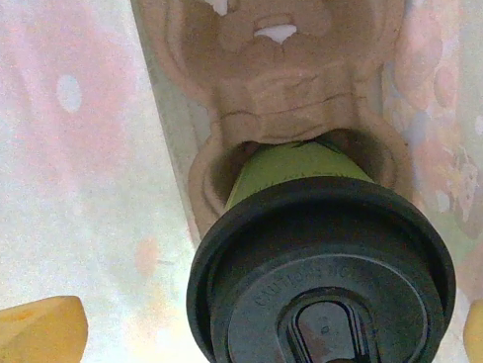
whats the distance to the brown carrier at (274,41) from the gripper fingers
0.145 m, roughly.
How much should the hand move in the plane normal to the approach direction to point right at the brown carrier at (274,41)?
You'd move 0.002 m to the left and 0.046 m up.
